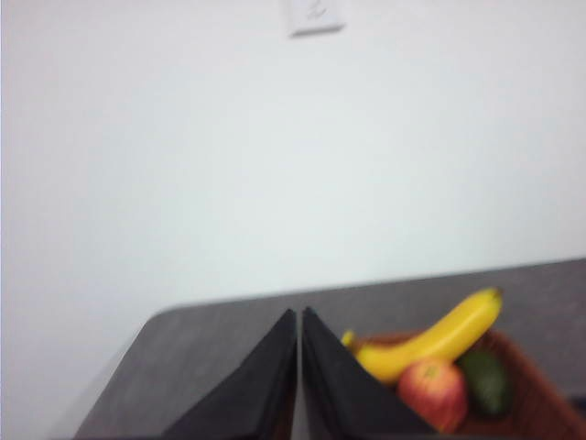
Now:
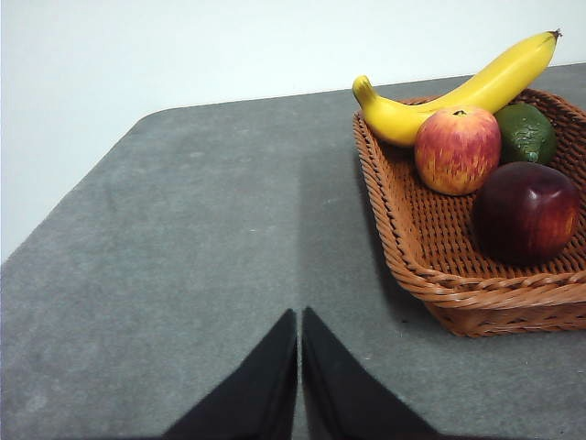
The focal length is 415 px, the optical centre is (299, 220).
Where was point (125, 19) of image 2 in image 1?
[143, 240]
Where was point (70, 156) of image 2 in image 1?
[76, 354]
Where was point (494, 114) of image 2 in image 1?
[459, 362]
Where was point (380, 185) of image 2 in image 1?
out of view
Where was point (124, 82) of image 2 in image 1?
[135, 289]
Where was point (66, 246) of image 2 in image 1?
out of view
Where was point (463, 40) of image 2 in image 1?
[428, 250]
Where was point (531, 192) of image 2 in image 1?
out of view
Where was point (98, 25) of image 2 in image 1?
[118, 244]
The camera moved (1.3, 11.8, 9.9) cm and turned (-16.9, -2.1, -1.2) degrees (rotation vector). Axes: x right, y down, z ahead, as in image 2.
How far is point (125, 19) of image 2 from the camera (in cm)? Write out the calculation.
In image 1: (143, 240)
Lens distortion: small
Corrected for the turn = (143, 240) rotated by (16.9, 2.1, 1.2) degrees = (157, 113)
Disparity in y = 113 − 19 = 94 px
Pixels from centre = 113 − 220 = -107 px
Depth = (focal length × move down − pixels from centre × move ahead) ÷ disparity = (415 × 11.8 − (-107) × 9.9) ÷ 94 = (4897 − (-1059.3)) ÷ 94 = 5956.3 ÷ 94 = 63.4 cm
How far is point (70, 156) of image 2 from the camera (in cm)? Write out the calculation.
In image 1: (76, 354)
Lens distortion: small
Corrected for the turn = (76, 354) rotated by (16.9, 2.1, 1.2) degrees = (104, 222)
Disparity in y = 222 − 156 = 66 px
Pixels from centre = 222 − 220 = 2 px
Depth = (focal length × move down − pixels from centre × move ahead) ÷ disparity = (415 × 11.8 − 2 × 9.9) ÷ 66 = (4897 − 19.8) ÷ 66 = 4877.2 ÷ 66 = 73.9 cm
